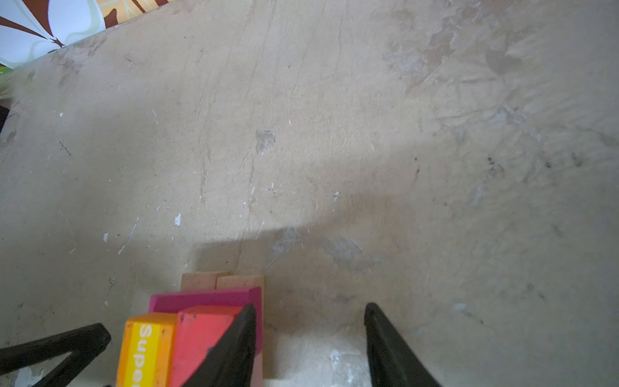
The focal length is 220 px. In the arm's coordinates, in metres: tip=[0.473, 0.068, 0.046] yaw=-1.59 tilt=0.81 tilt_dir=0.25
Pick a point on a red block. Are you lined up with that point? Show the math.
Red block: at (198, 338)
Spot straight below the gripper: (321, 304)
Gap right in the picture ≈ -0.044 m
Gap up in the picture ≈ -0.007 m
Picture right, in the arm's axes = (cos(yaw), sin(yaw)) = (cos(-1.59), sin(-1.59)) = (-0.019, -1.000)
Picture up, in the arm's axes = (-sin(yaw), cos(yaw)) = (1.000, -0.019)
Move = gap right · picture right + gap up · picture up = -0.044 · (-0.019, -1.000) + (-0.007) · (1.000, -0.019) = (-0.006, 0.044) m
Goal = tip + move = (0.473, 0.068) + (-0.006, 0.044) = (0.467, 0.112) m
Distance to move = √((-0.006)² + 0.044²) = 0.044 m
Lined up (within 0.02 m)? 0.044 ≥ 0.02, so no
